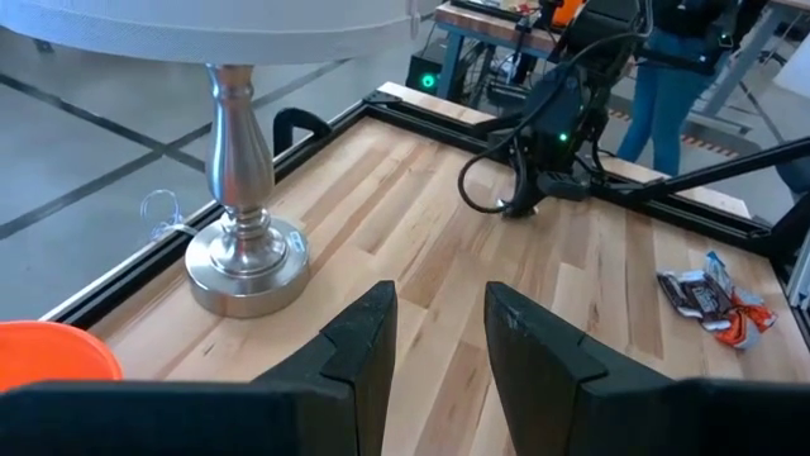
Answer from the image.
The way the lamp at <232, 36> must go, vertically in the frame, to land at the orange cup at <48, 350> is down.
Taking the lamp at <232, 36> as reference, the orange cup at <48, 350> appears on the left side in the photo.
